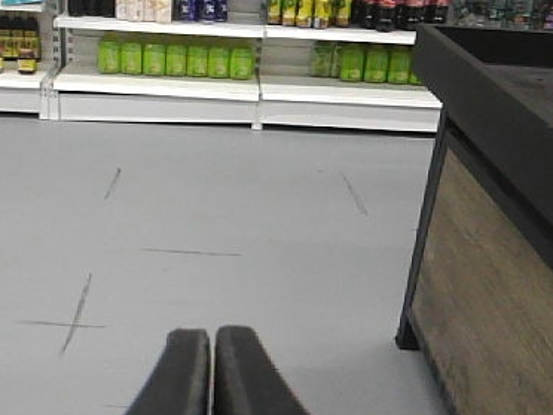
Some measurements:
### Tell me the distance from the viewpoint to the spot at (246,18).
3.27 metres

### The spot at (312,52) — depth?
3.39 metres

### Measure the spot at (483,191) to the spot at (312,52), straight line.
2.18 metres

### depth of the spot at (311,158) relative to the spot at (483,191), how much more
1.57 metres

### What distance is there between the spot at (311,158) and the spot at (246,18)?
0.80 metres

